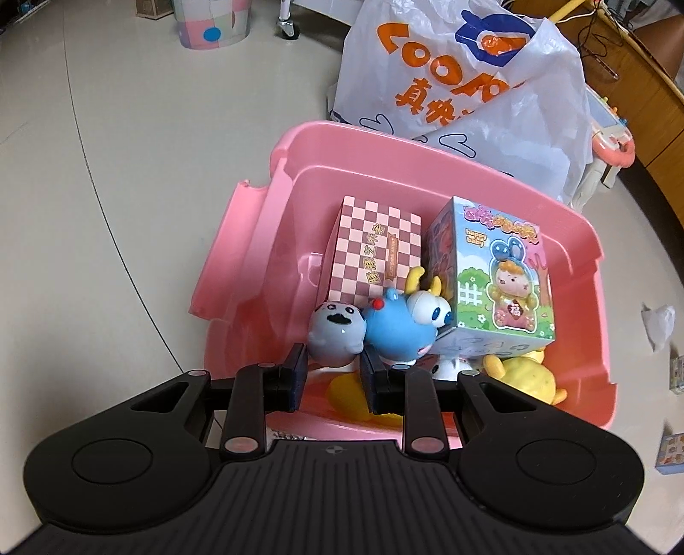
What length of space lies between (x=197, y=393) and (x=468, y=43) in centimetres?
37.3

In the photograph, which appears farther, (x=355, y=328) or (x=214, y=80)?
(x=214, y=80)

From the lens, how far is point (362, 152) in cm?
21.1

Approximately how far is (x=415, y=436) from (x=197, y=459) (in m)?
0.05

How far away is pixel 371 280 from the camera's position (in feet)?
0.68

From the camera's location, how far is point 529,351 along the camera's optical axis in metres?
0.19

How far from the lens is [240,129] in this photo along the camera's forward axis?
0.40 meters

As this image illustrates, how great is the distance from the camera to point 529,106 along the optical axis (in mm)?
281

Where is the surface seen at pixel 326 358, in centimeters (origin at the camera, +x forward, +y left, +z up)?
(14.2, 0.3, -3.8)

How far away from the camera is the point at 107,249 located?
0.30 m

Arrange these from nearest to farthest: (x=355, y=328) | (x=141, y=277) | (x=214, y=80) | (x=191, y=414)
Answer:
(x=191, y=414), (x=355, y=328), (x=141, y=277), (x=214, y=80)

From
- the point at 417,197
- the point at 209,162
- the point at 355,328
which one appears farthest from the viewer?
the point at 209,162

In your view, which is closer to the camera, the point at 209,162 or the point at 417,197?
the point at 417,197

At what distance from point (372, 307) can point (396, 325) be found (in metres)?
0.02

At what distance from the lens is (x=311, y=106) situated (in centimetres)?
43.5

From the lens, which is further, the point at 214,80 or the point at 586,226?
the point at 214,80

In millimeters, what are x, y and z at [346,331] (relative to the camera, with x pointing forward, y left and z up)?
(141, -6, -25)

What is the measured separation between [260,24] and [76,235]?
0.61 m

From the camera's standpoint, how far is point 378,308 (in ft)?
0.52

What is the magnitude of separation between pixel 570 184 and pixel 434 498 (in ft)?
1.50

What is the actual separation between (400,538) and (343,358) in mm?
105

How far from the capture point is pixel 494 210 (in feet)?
0.67

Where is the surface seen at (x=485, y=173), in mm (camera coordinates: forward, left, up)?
(204, -110, 75)
